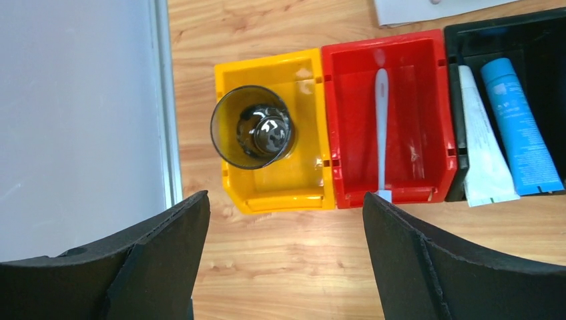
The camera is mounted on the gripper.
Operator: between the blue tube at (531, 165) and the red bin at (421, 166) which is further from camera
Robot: The red bin
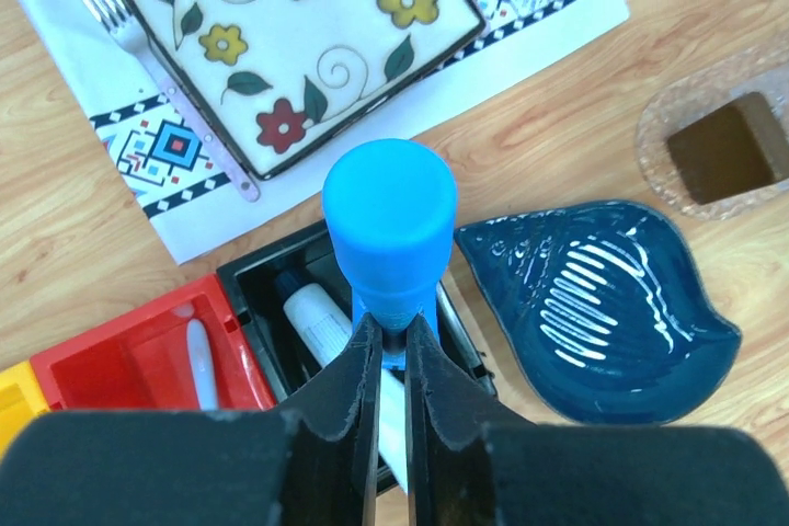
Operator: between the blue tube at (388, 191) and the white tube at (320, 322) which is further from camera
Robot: The white tube
